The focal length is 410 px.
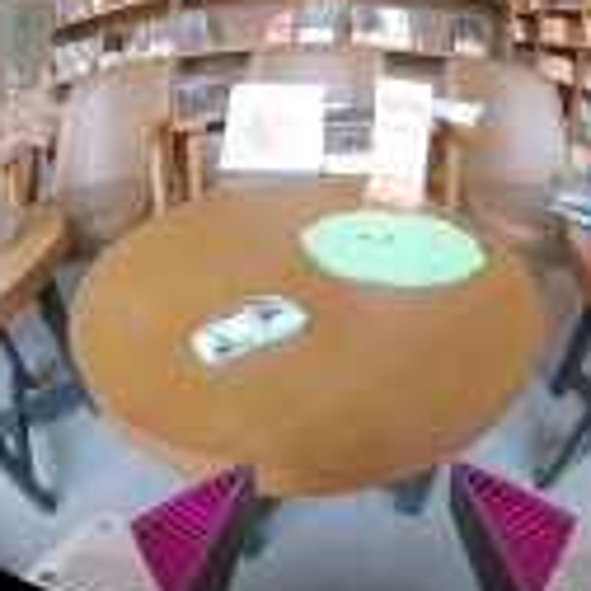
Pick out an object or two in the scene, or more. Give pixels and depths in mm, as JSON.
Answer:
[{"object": "pale grey mouse", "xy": [250, 330], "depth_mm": 394}, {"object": "green oval mouse mat", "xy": [396, 250], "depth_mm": 543}, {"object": "round wooden table", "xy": [372, 391], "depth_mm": 343}]

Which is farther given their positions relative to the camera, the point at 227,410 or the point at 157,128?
the point at 157,128

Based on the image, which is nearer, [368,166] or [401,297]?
[401,297]

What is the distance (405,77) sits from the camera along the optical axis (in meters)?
2.090

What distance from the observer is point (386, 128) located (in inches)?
25.27

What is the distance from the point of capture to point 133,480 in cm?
82.6

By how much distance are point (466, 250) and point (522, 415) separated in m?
0.659

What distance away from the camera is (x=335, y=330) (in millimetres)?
412

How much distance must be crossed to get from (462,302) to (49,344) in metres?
1.326

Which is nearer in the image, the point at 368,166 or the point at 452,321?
the point at 452,321

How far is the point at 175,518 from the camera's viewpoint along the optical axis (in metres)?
0.109

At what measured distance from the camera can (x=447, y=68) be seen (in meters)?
1.138

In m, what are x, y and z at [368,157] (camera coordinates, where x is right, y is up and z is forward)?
(0.201, 0.404, 1.133)

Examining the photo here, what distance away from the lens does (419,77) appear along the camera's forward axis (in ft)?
6.840

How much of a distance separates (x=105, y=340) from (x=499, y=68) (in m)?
1.400

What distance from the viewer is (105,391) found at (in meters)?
0.349

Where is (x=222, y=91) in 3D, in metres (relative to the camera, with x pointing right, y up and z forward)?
(-0.424, 1.093, 1.998)

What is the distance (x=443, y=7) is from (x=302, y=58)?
1349 mm
